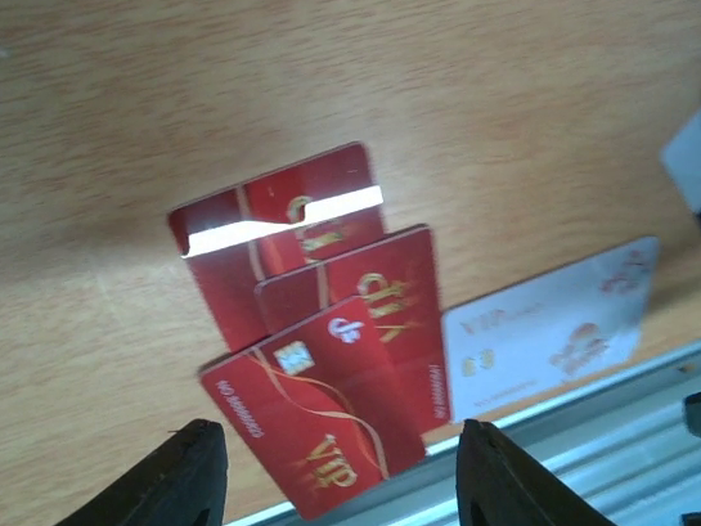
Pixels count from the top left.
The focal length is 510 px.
Tell me if the white credit card near (548, 332) is nearer to the camera than 9 cm.
=> no
What's the distance from my viewpoint to point (80, 45)? [cm] Just the number.
=> 10.0
How long would a straight line from point (302, 283) to the white credit card near (548, 332) be? [cm] Just the number.
=> 9.9
What is the distance between the camera and point (302, 283)? [cm] Just the number.
=> 14.1
Depth reading at point (183, 282)? [cm] Just the number.
=> 13.0
what is distance of point (508, 377) to the camera
[cm] Just the number.
=> 19.0
From where the camera sits, does point (592, 260) lie nearer than point (369, 525)?
=> yes
How far does the camera sit from point (427, 387)? [cm] Just the number.
=> 17.7
